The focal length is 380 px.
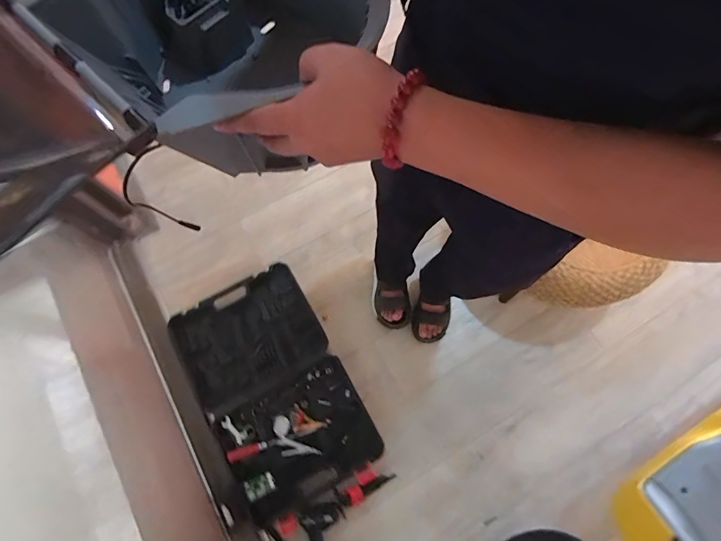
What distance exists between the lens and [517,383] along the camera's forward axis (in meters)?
1.18

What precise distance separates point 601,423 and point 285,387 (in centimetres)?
93.4

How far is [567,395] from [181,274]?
126.1 centimetres

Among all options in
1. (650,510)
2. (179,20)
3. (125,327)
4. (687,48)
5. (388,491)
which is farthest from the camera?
(125,327)

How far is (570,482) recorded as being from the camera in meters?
1.05

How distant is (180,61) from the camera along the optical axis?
0.47m

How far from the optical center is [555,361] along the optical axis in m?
1.20

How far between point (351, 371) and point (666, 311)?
102.1 cm

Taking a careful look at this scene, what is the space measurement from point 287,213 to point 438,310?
2.037ft

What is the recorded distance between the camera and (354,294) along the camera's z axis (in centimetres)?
125.3

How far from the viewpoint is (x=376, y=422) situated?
1124 millimetres

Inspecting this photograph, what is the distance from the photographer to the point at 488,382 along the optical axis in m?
1.19

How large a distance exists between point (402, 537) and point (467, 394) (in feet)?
1.39

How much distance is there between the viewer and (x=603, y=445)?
1.08 m

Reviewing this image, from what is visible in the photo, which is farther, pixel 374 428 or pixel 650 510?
pixel 374 428

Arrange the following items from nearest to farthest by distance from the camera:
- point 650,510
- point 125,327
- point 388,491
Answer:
point 650,510
point 388,491
point 125,327

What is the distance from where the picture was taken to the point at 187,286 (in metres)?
1.22

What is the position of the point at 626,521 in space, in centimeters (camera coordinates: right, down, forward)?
(53.5, 50.4, 76.7)

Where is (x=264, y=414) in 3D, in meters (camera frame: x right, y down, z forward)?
(-0.277, 0.419, 1.109)

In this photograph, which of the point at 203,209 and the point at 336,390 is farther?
the point at 203,209

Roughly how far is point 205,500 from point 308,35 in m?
1.12

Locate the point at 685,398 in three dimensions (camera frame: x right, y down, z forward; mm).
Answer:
(958, 377, 1128)

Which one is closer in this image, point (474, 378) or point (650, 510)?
point (650, 510)
